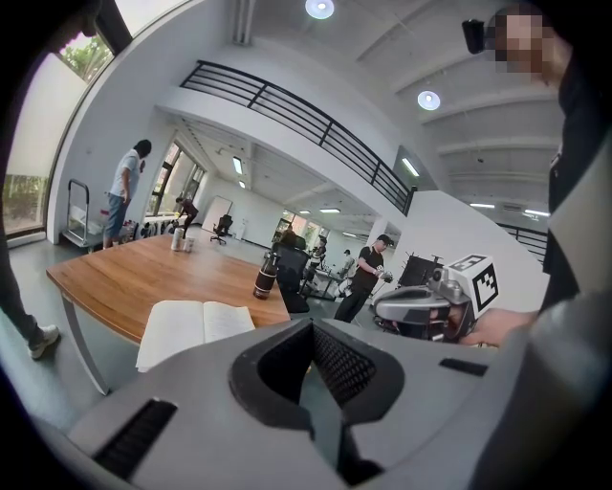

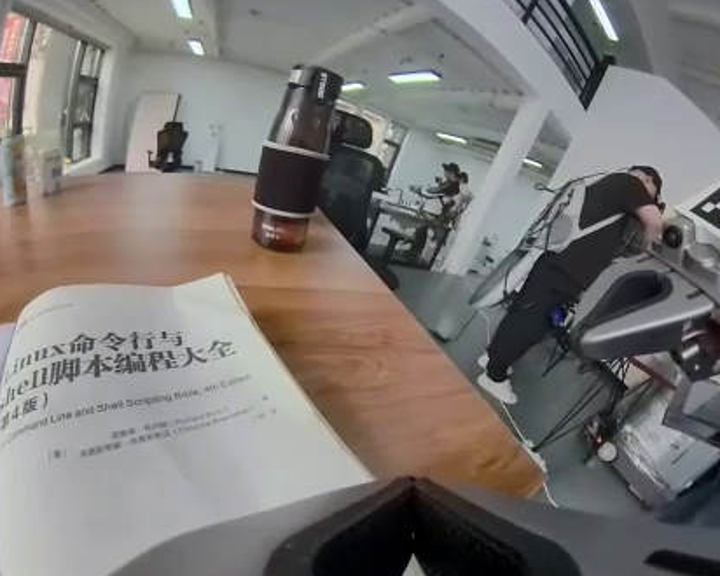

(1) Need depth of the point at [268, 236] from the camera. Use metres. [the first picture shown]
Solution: 6.10 meters from the camera.
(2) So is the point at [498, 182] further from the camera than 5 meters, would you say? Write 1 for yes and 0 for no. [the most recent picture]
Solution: 0
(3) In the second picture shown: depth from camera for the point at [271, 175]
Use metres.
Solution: Roughly 0.35 meters from the viewpoint.
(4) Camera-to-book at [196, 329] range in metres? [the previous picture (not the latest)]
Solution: The camera is 0.31 meters from the book at [196, 329].
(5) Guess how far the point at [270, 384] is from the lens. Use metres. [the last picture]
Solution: Depth: 0.14 meters.
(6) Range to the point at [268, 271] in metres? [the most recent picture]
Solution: Around 0.34 meters.
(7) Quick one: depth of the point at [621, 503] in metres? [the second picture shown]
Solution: That's 0.75 meters.
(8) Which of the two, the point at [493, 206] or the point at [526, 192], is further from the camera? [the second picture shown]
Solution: The point at [526, 192], I'd say.
